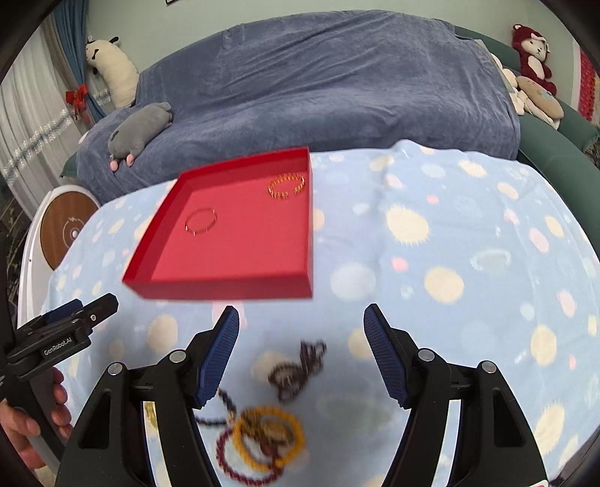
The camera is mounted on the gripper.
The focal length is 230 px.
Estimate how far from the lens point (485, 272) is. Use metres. 0.21 m
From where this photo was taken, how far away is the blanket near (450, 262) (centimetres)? 23 cm
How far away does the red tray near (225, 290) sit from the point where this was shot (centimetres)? 23 cm
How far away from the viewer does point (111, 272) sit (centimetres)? 32 cm
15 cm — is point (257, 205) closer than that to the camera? no
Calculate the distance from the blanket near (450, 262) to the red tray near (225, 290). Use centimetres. 25 cm
